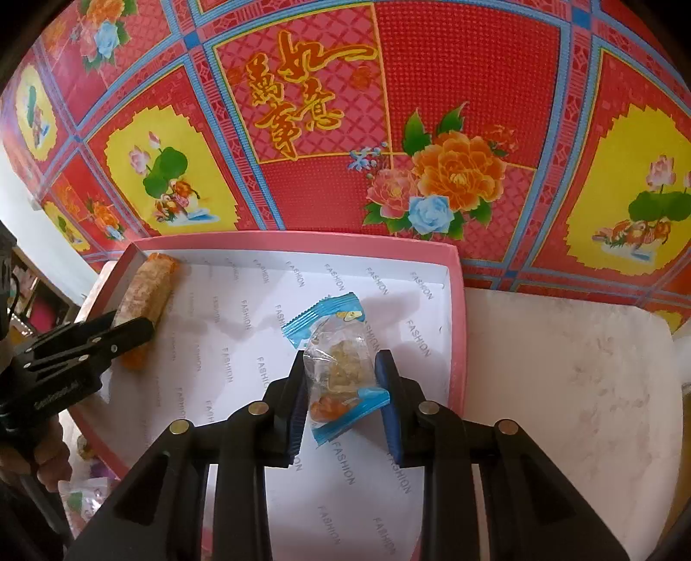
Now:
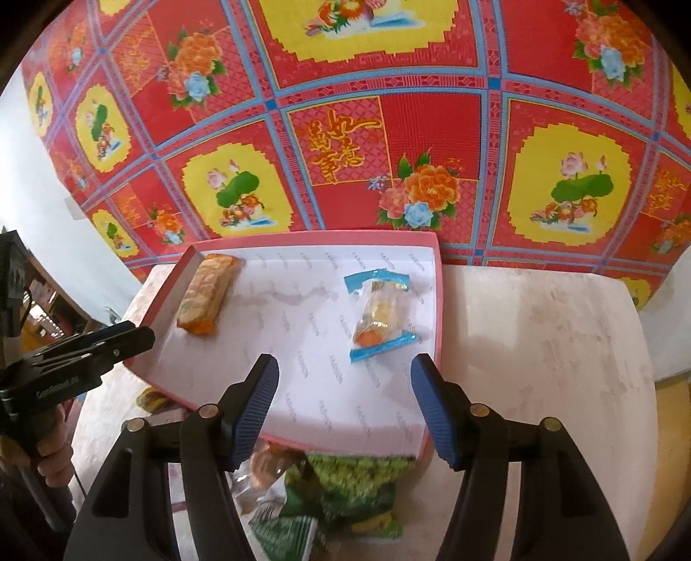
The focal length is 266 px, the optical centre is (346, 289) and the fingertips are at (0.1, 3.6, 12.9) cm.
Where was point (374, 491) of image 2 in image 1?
out of view
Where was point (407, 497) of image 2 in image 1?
out of view
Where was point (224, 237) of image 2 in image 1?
[163, 235]
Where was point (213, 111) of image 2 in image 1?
[124, 67]
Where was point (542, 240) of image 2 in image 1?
[596, 265]
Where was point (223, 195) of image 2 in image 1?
[150, 181]
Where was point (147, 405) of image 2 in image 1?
[84, 456]
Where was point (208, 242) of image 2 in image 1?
[148, 240]
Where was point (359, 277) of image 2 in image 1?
[330, 304]
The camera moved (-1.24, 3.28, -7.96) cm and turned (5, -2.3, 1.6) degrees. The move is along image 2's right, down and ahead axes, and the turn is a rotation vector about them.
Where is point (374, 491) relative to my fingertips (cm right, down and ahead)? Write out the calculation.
In image 1: out of view, so can't triangulate
Estimated depth ≈ 10.0 cm
Right of the camera ≈ 1.3 cm
Down from the camera ≈ 9.7 cm
From the fingertips = (right, down, depth) - fingertips = (1.3, 9.7, 10.0) - (0.1, 3.6, 12.9) = (1.2, 6.1, -2.9) cm
Is that point where the fingertips would close? no
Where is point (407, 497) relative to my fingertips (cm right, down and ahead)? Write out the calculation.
In image 1: out of view, so can't triangulate
Estimated depth ≈ 12.1 cm
Right of the camera ≈ 3.7 cm
Down from the camera ≈ 12.6 cm
From the fingertips = (right, down, depth) - fingertips = (3.7, 12.6, 12.1) - (0.1, 3.6, 12.9) = (3.6, 9.0, -0.8) cm
Is that point where the fingertips would close? no
